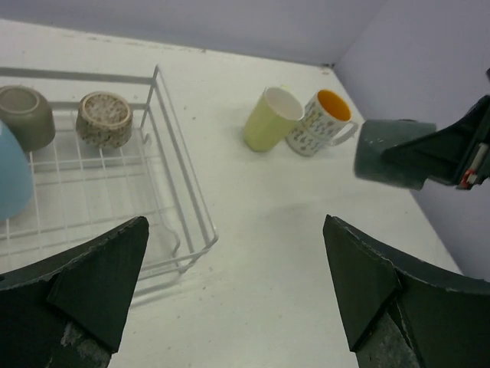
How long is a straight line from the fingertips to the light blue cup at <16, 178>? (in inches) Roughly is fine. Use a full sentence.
From the end effector fingertips to the light blue cup at <16, 178> it is 10 inches.
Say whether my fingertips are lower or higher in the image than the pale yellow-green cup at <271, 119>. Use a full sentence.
In the image, the fingertips appear lower than the pale yellow-green cup at <271, 119>.
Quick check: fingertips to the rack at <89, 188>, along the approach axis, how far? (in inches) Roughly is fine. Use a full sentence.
The remaining forward travel before the fingers are even with the rack is 8 inches.
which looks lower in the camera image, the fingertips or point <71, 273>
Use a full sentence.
In the camera image, point <71, 273> appears lower than the fingertips.
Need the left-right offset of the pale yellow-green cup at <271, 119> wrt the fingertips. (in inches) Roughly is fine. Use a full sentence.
With respect to the gripper tips, the lateral displacement of the pale yellow-green cup at <271, 119> is 2 inches to the right.
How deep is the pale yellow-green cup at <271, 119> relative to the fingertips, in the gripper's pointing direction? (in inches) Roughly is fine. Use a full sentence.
Counting only the direction the gripper points, the pale yellow-green cup at <271, 119> is ahead of the jaw tips by 14 inches.
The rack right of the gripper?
no
